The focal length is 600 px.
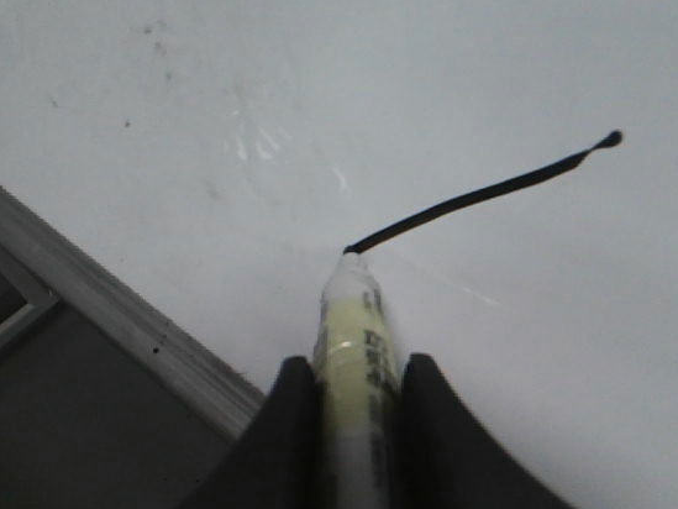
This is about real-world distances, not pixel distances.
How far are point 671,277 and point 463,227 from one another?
0.050 m

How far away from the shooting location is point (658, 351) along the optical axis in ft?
0.456

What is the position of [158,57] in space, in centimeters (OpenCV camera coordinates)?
(-6.1, -6.7, 20.7)

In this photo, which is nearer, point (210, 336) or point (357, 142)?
point (357, 142)

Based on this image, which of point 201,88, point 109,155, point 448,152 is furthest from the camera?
point 109,155

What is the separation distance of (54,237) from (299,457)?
18.7 centimetres

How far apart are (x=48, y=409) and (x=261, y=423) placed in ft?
3.406

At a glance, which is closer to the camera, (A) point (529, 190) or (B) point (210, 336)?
(A) point (529, 190)

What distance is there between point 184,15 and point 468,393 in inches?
5.88

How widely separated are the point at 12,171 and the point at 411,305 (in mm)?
175

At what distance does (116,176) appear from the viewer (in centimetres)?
21.8

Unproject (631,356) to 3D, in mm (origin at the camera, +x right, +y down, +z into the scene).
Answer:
(69, 24, 142)

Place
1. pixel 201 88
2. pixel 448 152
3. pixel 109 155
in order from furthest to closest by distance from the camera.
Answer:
pixel 109 155
pixel 201 88
pixel 448 152

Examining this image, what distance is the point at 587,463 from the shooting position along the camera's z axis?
147 millimetres

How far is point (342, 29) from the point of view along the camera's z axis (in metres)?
0.174

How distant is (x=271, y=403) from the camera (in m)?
0.096

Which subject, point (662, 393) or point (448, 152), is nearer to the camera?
point (662, 393)

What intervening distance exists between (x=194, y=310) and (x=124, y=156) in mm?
61

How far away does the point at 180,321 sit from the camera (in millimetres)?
207

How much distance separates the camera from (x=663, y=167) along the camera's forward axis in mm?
137

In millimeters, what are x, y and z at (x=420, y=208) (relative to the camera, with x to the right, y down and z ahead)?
(22, -13, 165)

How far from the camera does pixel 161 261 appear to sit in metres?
0.210

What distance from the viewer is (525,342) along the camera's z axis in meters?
0.153
